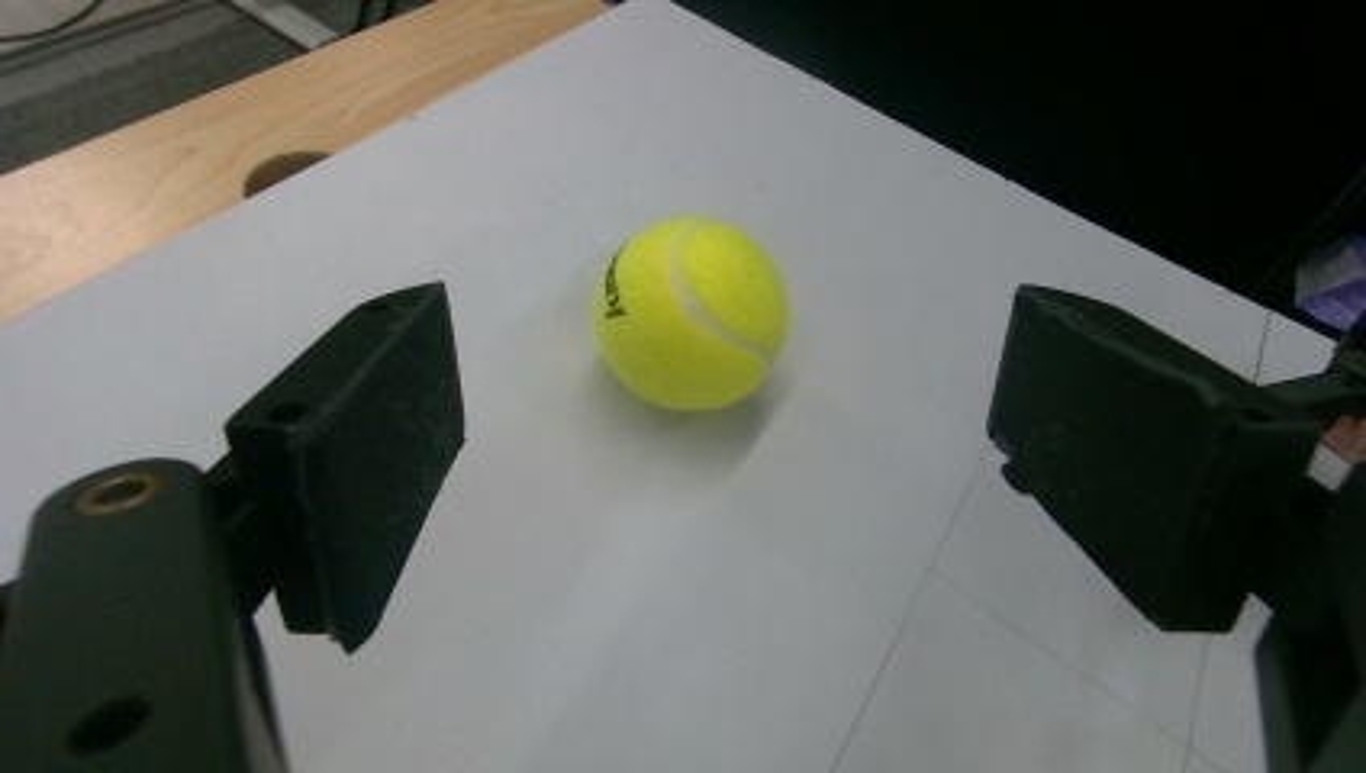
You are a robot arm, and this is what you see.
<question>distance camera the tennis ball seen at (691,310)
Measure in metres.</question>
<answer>0.214 m</answer>
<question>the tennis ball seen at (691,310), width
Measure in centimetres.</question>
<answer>6.1 cm</answer>
